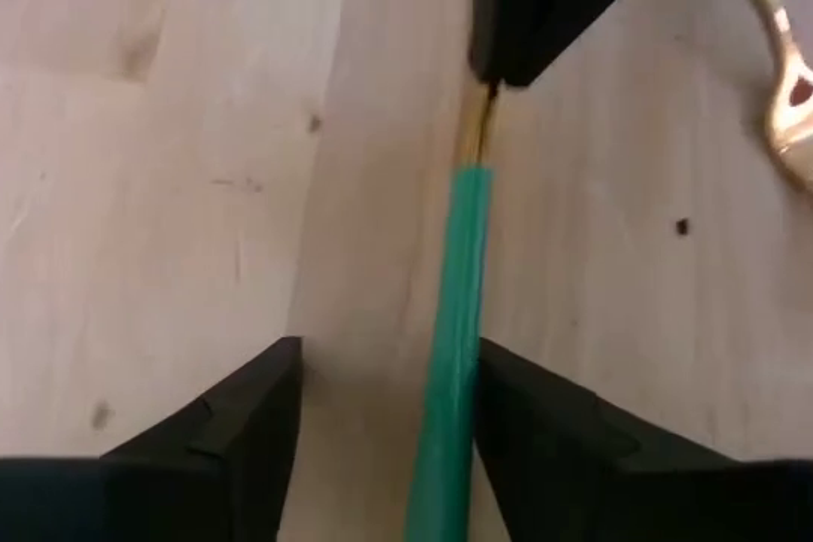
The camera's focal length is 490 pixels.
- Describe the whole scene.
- A pale wooden surface fills the view, with two dark gripper fingers reaching in from the bottom corners. A long teal-green handle runs up between them toward a black piece at the top edge, joined by a narrow golden section. Part of a shiny metallic object, which looks like a piece of cutlery, shows at the upper right.
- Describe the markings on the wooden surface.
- Faint wood grain with small dark spots and scratches
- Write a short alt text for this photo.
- A slim teal-green handle lies between dark gripper fingers on a pale wooden surface.
- how much to nudge the hand left or right for the slim teal handle at (449, 347)
Answer in a sentence.
- The side-to-side move that centers the gripper on the slim teal handle at (449, 347) is 12 mm to the right.
- Find the distance between the slim teal handle at (449, 347) and the camera. Answer in a sentence.
- The scene depth at the slim teal handle at (449, 347) is 104 mm.
